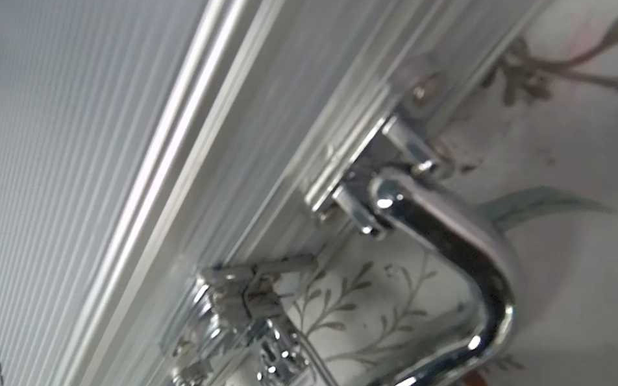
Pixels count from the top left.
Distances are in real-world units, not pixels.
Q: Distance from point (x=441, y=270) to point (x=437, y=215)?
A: 28 millimeters
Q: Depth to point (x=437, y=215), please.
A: 80 millimeters
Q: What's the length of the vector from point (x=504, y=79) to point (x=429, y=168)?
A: 31 millimeters
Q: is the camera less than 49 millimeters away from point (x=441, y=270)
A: No
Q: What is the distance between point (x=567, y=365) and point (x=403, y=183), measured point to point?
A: 45 millimeters
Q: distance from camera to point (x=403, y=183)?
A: 80 millimeters
